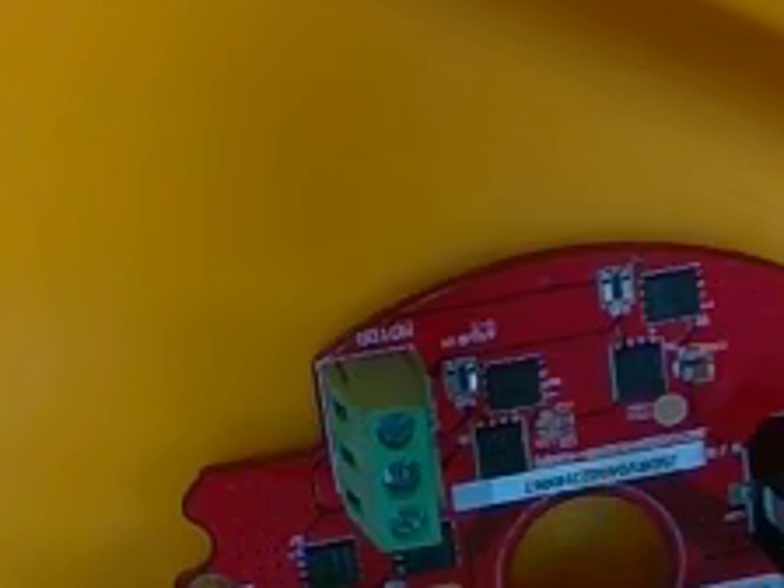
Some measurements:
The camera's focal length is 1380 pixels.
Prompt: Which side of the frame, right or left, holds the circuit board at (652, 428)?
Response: right

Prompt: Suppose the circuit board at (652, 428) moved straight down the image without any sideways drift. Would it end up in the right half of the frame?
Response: yes

